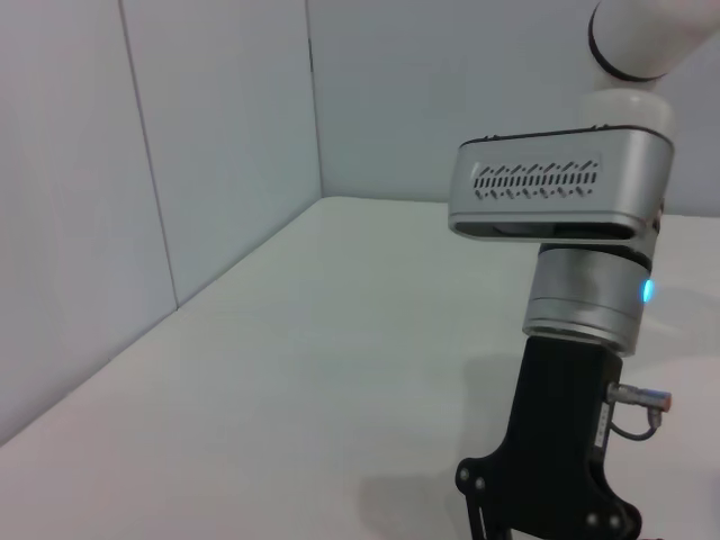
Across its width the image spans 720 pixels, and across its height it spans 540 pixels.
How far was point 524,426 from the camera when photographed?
33.0 cm

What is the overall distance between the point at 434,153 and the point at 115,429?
0.580 m

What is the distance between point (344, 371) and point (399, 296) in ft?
0.489

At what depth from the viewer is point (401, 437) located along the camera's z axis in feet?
1.662

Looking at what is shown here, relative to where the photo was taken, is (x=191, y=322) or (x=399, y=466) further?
(x=191, y=322)

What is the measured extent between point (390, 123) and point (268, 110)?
185 mm

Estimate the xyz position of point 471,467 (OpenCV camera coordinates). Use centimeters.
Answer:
(6.0, 9.8, 34.5)

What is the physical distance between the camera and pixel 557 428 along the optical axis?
1.053 feet

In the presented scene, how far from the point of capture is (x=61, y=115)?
542 mm

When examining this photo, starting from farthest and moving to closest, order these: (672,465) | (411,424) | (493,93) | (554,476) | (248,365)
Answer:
(493,93) > (248,365) > (411,424) > (672,465) > (554,476)

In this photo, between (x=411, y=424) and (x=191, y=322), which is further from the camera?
(x=191, y=322)

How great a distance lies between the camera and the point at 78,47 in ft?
1.801

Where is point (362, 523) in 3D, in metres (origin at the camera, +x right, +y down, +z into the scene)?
(0.006, 0.157, 0.432)

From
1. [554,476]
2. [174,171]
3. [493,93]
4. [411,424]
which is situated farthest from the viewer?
[493,93]

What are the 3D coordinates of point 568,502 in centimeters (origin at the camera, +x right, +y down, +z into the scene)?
(9.6, 10.2, 30.8)

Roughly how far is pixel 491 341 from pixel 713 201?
17.08 inches

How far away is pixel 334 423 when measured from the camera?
0.525m

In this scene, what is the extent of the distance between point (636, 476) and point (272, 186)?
1.855 ft

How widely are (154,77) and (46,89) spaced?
13.0 cm

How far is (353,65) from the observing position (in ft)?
3.031

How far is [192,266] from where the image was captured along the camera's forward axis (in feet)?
2.395

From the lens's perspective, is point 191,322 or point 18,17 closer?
point 18,17

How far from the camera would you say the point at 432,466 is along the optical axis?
18.77 inches
